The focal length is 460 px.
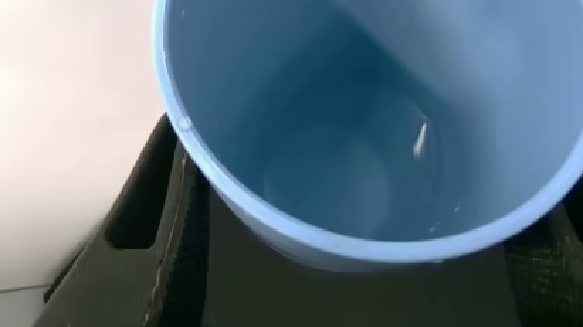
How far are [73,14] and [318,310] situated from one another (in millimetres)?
272

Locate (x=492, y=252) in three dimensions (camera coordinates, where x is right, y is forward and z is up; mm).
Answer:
(128, 290, -56)

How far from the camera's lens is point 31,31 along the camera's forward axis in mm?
296

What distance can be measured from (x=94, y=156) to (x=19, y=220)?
9.9 centimetres

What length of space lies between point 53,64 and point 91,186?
0.158 meters

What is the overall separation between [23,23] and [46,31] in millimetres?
14

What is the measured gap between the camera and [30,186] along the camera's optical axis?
410mm

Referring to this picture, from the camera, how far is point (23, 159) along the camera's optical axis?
14.95 inches

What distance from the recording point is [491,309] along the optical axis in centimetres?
28.9

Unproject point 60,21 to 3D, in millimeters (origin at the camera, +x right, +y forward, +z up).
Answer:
(-152, 299, 93)

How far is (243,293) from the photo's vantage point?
0.391 metres

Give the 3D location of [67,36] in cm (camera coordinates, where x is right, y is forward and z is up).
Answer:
(-15.2, 31.0, 8.7)

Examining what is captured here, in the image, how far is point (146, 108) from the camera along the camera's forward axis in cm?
40.2

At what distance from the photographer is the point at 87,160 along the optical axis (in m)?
0.418

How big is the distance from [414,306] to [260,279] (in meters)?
0.129

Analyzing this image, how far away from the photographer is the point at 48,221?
46.1cm

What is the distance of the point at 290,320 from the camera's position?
36.6cm

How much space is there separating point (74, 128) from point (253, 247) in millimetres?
177
